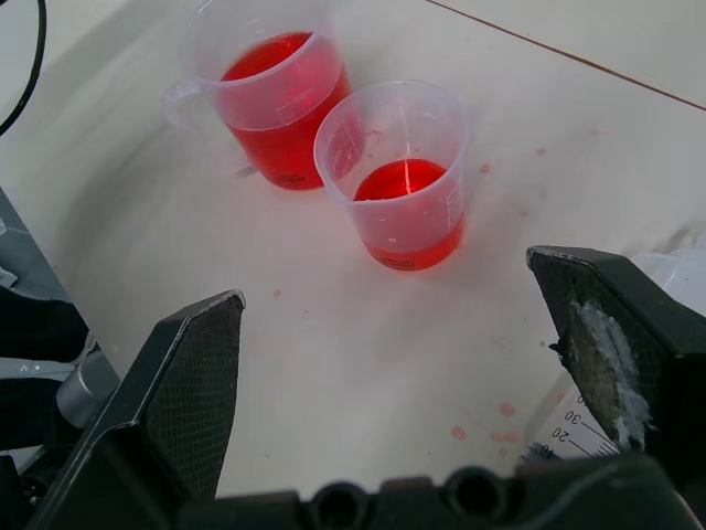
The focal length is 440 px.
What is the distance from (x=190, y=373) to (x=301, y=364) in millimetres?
182

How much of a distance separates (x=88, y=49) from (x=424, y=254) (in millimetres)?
414

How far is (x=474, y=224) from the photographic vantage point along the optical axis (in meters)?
0.266

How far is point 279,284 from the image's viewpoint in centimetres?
27.6

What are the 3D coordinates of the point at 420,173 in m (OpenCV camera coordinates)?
(0.041, -0.051, 0.246)

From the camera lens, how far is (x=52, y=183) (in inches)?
14.21

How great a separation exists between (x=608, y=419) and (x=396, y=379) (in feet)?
0.550

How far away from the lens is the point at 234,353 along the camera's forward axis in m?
0.095

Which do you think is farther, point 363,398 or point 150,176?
point 150,176

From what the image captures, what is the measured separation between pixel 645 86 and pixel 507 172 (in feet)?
0.368

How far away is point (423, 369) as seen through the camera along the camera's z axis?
0.774 feet

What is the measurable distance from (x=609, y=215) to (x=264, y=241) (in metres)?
0.212

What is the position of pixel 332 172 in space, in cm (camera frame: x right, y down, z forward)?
(-0.8, -4.9, 23.4)

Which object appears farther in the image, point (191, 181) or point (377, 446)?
point (191, 181)

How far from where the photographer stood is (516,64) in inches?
12.33

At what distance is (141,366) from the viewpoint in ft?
0.221

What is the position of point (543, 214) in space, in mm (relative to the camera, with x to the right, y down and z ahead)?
(117, -30, 260)

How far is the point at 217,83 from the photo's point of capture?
0.231m

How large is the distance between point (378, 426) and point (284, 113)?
0.598ft

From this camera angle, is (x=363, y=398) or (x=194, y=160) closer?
(x=363, y=398)

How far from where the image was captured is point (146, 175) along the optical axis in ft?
1.133
